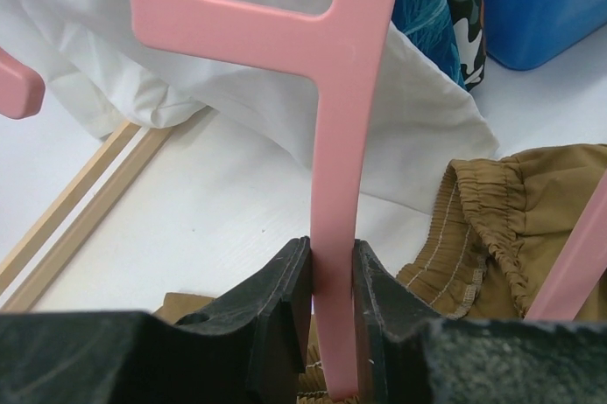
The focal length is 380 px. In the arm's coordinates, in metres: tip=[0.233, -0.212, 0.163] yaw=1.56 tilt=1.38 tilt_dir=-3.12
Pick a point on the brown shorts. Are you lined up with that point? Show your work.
Brown shorts: pixel (512, 199)
Where the gripper would land if lowered vertically: (332, 245)
Gap right in the image ≈ 0.094 m
Gap up in the image ≈ 0.060 m
Image right, in the arm's axes = (cos(yaw), sin(yaw)) = (cos(1.56), sin(1.56)) = (0.011, 1.000)
Image up, in the arm's axes = (-sin(yaw), cos(yaw)) = (-1.000, 0.011)
Move = gap right · image right + gap up · image up = 0.094 · (0.011, 1.000) + 0.060 · (-1.000, 0.011) = (-0.059, 0.095) m
Target = tip + move = (0.233, -0.212) + (-0.059, 0.095) = (0.174, -0.117) m
Length of the move = √((-0.059)² + 0.095²) = 0.112 m
Lined up (within 0.02 m)? 0.112 ≥ 0.02, so no
